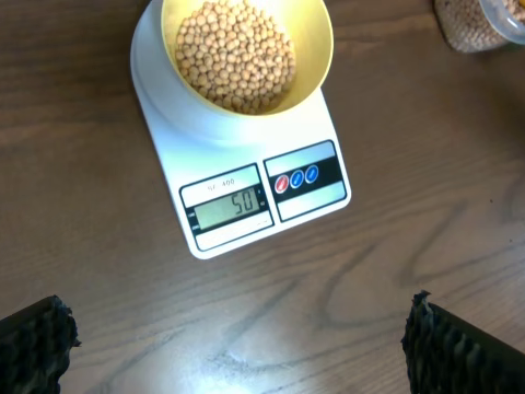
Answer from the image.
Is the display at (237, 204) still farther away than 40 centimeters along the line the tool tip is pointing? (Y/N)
N
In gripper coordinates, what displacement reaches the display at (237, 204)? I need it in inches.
left 0.1 inches, down 2.4 inches, forward 7.4 inches
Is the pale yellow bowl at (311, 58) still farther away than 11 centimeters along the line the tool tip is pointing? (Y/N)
Y
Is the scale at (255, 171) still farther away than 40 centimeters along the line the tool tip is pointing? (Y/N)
N
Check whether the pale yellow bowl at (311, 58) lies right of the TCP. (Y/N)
Y
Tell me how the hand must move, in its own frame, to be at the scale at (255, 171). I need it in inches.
right 0.4 inches, down 1.5 inches, forward 8.0 inches
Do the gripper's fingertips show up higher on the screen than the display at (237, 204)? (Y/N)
N
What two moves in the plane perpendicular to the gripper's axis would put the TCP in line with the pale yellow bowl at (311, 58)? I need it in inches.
right 2.0 inches, up 1.9 inches
